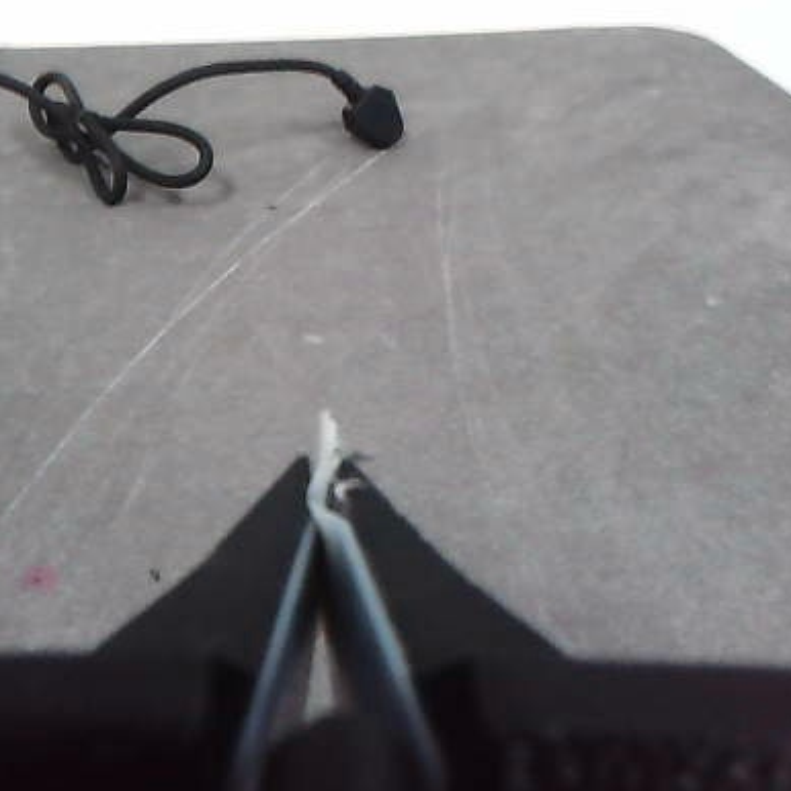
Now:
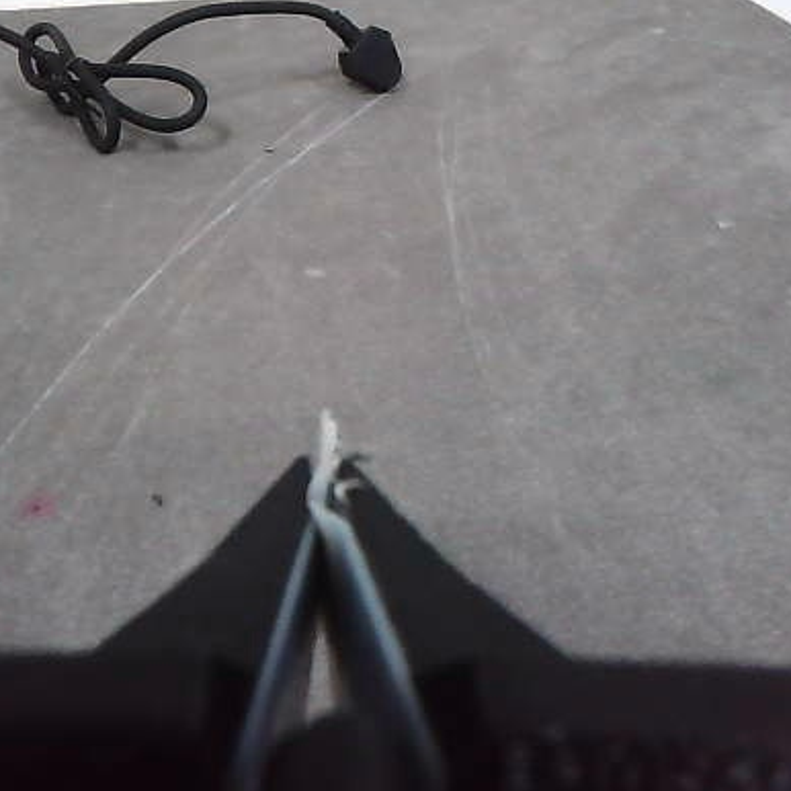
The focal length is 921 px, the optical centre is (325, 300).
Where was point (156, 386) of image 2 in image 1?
[156, 454]
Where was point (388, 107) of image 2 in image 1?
[389, 165]
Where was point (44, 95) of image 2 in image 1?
[52, 142]
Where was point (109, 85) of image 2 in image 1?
[117, 137]
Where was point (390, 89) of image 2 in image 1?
[391, 145]
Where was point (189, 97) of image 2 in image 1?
[195, 153]
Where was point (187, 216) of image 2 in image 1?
[190, 274]
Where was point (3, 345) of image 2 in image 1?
[7, 407]
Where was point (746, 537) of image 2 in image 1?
[724, 632]
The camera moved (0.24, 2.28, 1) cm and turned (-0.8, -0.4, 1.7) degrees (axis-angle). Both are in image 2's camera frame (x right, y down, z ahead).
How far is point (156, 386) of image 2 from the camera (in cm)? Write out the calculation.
Same point in image 1: (156, 454)
Lens distortion: small
With the camera's turn undone = (156, 454) rotated by (0.8, 0.4, -1.7) degrees = (167, 445)
Disparity in y = 445 - 386 = 59 px
Pixels from centre = 445 - 300 = 145 px
Depth = (focal length * move down - pixels from centre * move ahead) / disparity = (921 * 2.28 - 145 * 1) / 59 = (2099.88 - 145) / 59 = 1954.88 / 59 = 33.1 cm
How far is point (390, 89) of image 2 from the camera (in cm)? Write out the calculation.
Same point in image 1: (391, 145)
Lens distortion: small
With the camera's turn undone = (391, 145) rotated by (0.8, 0.4, -1.7) degrees = (393, 130)
Disparity in y = 130 - 89 = 41 px
Pixels from centre = 130 - 300 = -170 px
Depth = (focal length * move down - pixels from centre * move ahead) / disparity = (921 * 2.28 - (-170) * 1) / 41 = (2099.88 - (-170)) / 41 = 2269.88 / 41 = 55.4 cm
